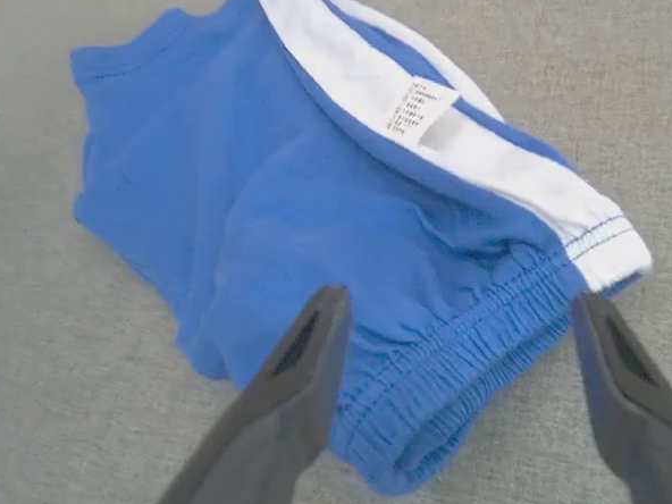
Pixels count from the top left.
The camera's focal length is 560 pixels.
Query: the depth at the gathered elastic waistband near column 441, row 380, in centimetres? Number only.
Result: 14.2
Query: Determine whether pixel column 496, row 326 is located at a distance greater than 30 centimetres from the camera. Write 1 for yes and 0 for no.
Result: 0
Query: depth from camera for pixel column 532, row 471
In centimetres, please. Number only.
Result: 16.3
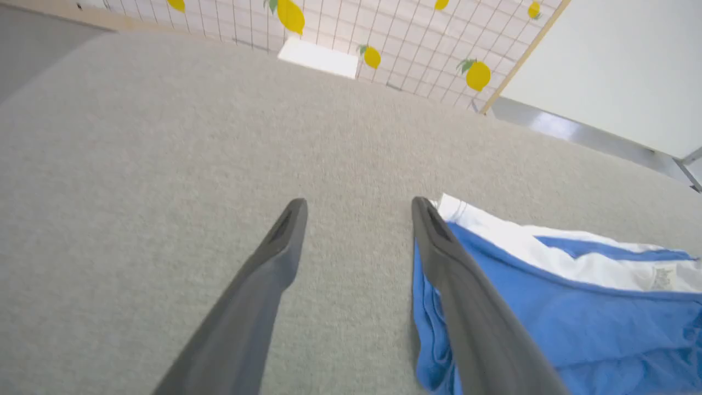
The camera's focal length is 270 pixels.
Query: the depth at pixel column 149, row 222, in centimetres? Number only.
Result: 18.6
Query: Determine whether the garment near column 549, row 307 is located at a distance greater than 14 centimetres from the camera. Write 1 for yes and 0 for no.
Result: 1
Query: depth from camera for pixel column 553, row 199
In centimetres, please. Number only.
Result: 30.4
